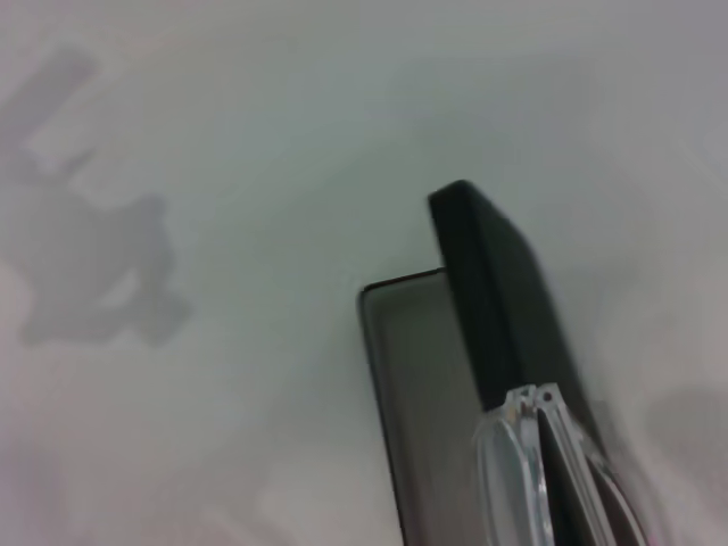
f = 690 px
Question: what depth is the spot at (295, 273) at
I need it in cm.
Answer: The spot at (295, 273) sits about 33.2 centimetres away.

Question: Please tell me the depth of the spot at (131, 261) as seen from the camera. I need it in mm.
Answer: It's 356 millimetres away.

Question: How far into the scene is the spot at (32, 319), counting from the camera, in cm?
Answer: The spot at (32, 319) sits about 34.9 centimetres away.

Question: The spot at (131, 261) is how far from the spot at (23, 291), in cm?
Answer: About 5.9 centimetres.

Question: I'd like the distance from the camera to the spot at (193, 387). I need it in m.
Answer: Roughly 0.312 metres.

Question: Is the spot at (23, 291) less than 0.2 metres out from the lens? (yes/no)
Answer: no

